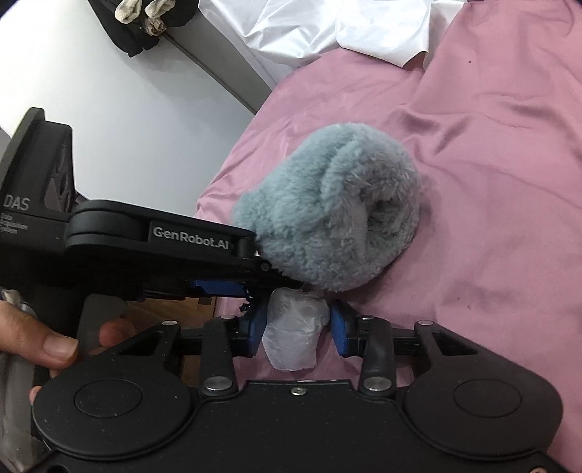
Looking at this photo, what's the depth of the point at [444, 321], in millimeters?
105 mm.

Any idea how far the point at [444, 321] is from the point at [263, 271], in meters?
0.086 m.

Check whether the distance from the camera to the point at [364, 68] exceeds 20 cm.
Yes.

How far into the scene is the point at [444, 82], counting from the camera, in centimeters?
17.7 cm.

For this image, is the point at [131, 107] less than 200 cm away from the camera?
Yes.

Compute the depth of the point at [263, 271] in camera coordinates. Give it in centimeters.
12.2 cm.

